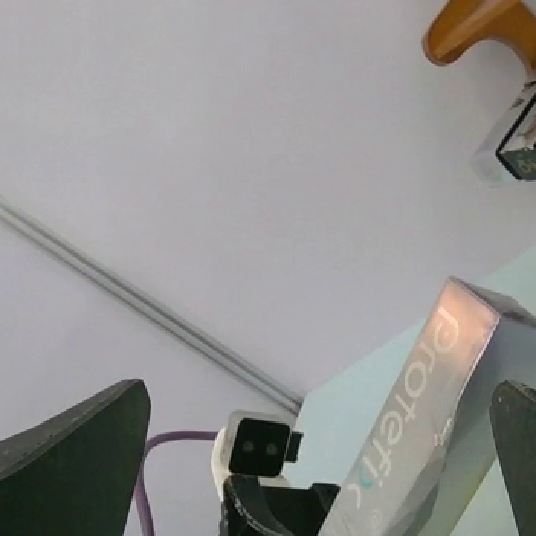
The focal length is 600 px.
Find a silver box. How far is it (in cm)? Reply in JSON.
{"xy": [426, 457], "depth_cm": 25.1}
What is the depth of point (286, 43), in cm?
68.6
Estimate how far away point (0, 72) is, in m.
0.822
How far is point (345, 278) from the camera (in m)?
0.925
